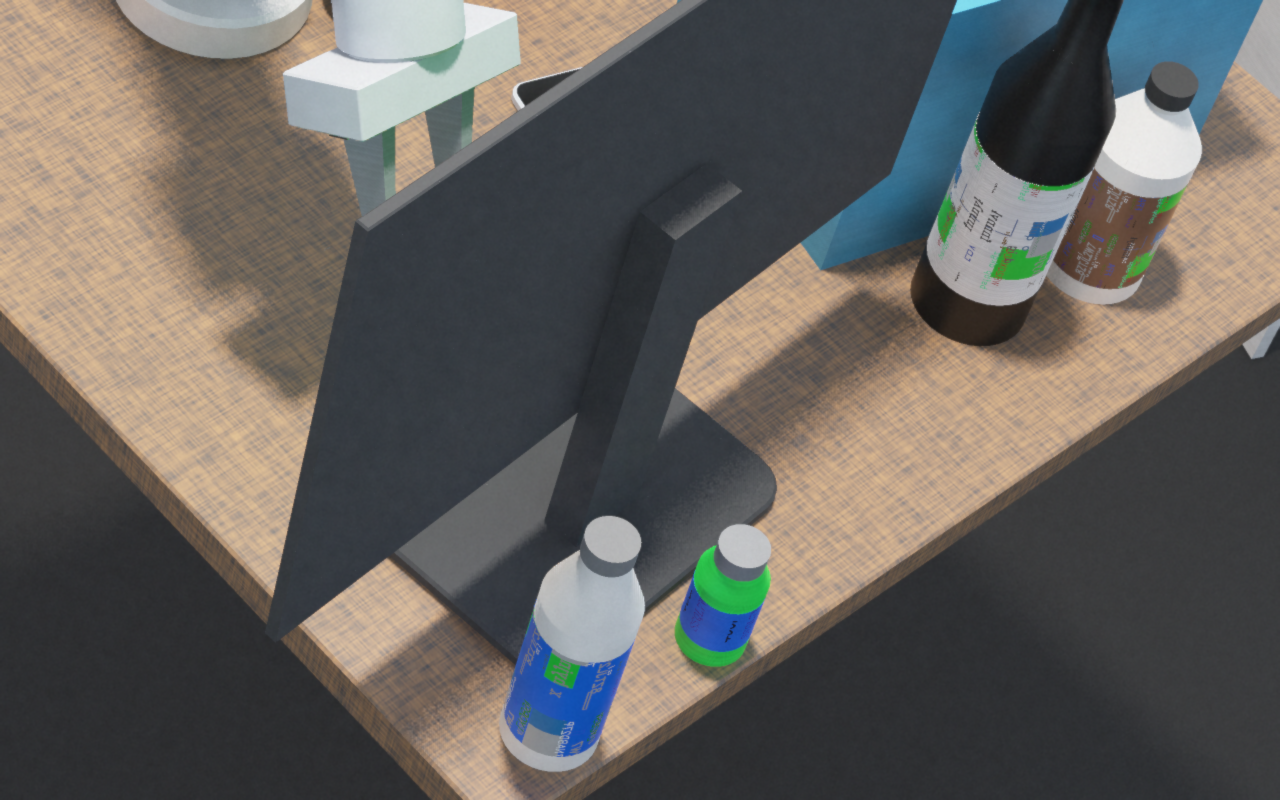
camera-to-bottle at pixel (725, 597) distance: 1.99 meters
viewer distance to the monitor at pixel (586, 306): 1.90 meters
pixel (730, 594) camera depth: 1.99 meters
